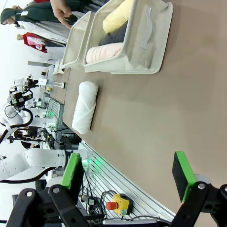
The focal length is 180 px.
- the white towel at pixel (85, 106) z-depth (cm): 71.0
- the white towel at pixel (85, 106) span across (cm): 8.5
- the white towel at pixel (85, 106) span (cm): 22.0
